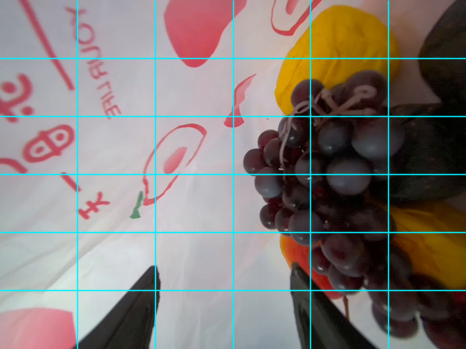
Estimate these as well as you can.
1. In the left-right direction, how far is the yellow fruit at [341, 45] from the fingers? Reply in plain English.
7.3 cm right to line up with the yellow fruit at [341, 45].
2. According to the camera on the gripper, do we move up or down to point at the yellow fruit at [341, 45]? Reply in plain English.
Up from the camera's view.
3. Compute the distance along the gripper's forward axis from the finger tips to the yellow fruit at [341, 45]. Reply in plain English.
Something like 7.2 cm.
